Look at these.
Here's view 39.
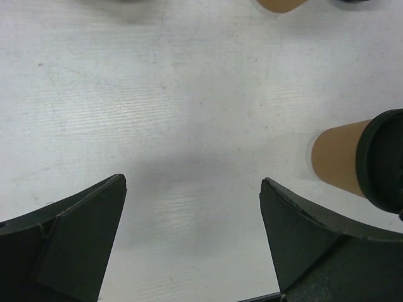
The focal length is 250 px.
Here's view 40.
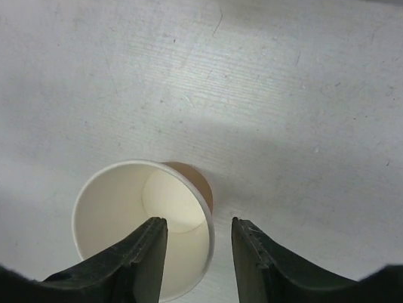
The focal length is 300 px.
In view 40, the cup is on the left.
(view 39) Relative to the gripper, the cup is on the right.
